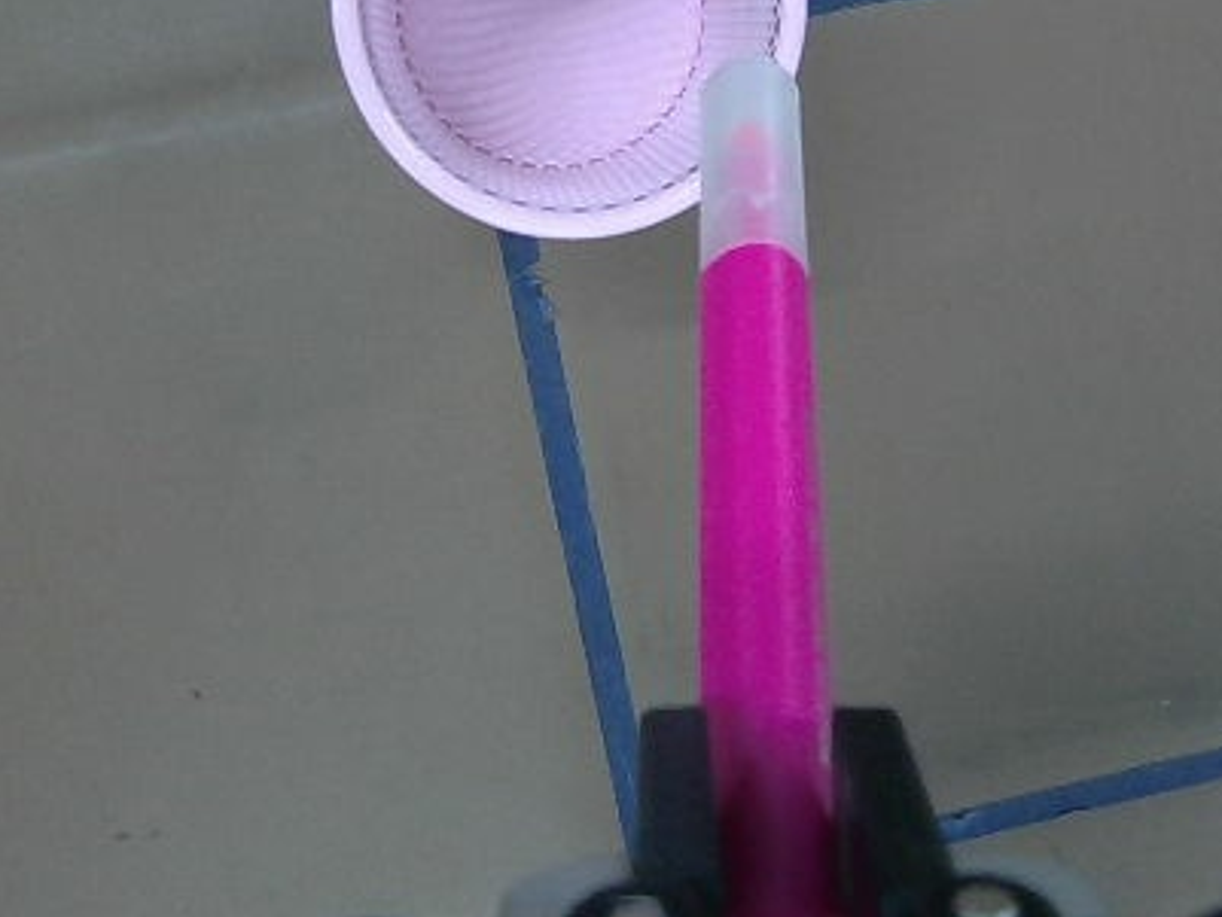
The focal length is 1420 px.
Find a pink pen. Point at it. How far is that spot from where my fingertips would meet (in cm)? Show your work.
Where the fingertips would meet: pixel (768, 796), depth: about 16.0 cm
Pink pen: pixel (763, 589), depth: about 16.2 cm
Forward = object depth - fingertip depth = 16.2 - 16.0 = 0.2 cm
Right of the fingertips: about 0.0 cm
Down from the fingertips: about -2.3 cm
Total distance = sqrt(forward^2 + right^2 + down^2) = sqrt(0.2^2 + 0.0^2 + (-2.3)^2) = 2.3 cm
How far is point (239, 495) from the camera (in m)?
0.377
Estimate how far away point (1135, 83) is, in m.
0.386
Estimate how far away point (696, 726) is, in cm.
15.1
